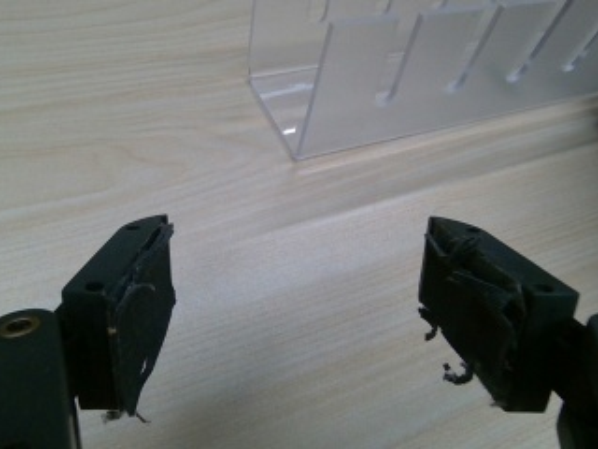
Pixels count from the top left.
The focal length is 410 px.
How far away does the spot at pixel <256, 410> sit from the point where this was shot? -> around 131mm
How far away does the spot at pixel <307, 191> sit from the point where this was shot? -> around 187mm
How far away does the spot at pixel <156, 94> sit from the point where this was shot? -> around 206mm
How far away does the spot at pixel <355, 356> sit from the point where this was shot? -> around 147mm
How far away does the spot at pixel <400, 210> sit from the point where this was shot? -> around 190mm
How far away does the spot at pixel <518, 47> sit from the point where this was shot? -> around 191mm
